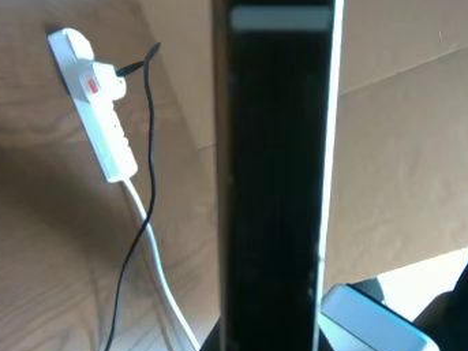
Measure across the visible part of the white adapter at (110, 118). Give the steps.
Physical span ≈ 20.3 cm
Edges: (72, 29), (134, 173)
Span in pixels = √((134 - 72)² + (173 - 29)²) = 157 px
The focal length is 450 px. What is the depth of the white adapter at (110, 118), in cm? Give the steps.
Distance = focal length × physical span / span in pixels = 450 × 20.3 / 157 = 58.2 cm
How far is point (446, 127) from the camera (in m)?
0.885
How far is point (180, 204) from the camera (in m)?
0.806
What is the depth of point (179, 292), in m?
0.677
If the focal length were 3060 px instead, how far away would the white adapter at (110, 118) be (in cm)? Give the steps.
Distance = focal length × physical span / span in pixels = 3060 × 20.3 / 157 = 395.7 cm
